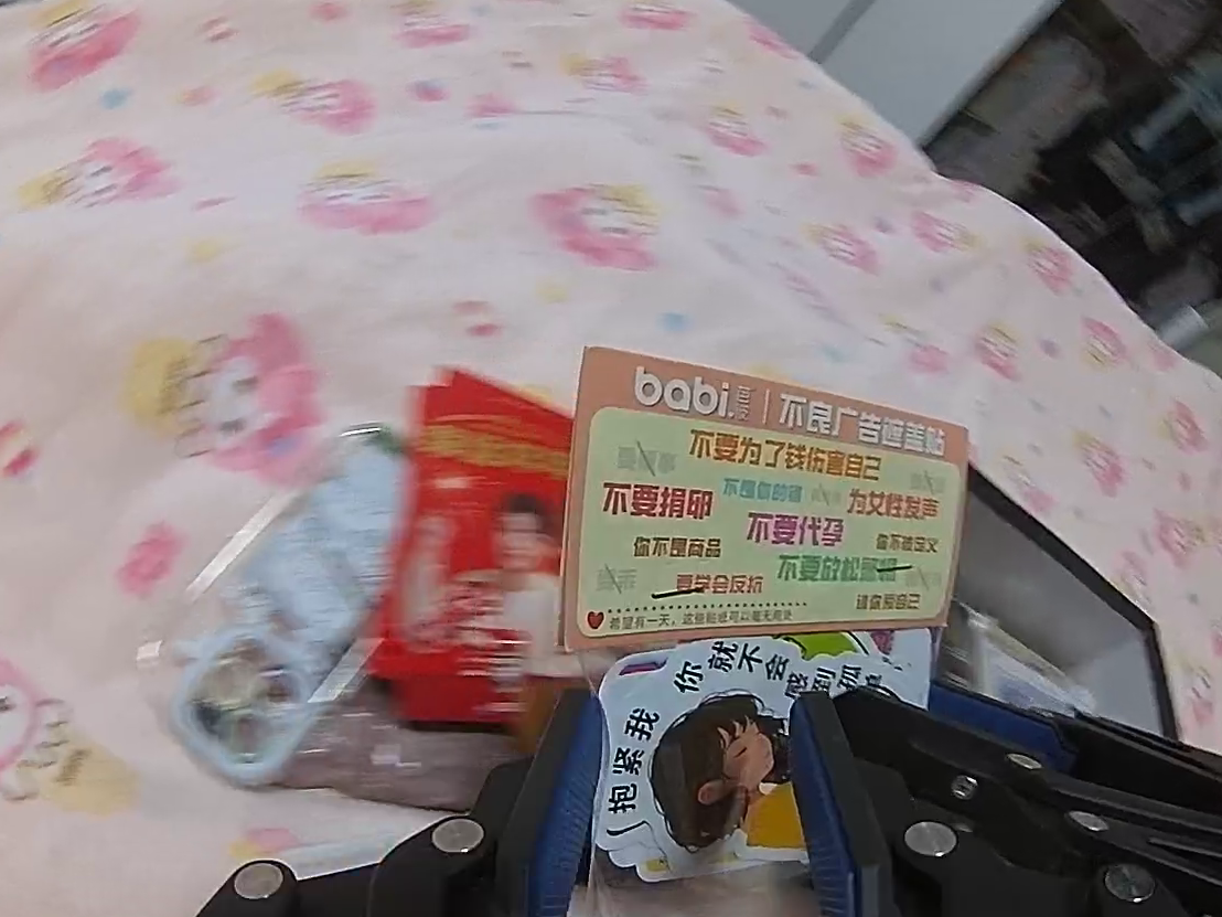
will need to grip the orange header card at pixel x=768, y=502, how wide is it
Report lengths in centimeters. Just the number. 5.0
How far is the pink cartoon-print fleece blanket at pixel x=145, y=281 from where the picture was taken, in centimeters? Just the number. 21.6
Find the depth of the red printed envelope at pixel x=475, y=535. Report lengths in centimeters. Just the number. 25.5
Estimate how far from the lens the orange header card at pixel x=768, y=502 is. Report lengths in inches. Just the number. 5.1
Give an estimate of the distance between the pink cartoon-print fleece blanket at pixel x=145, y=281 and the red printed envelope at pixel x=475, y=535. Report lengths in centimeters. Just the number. 20.1
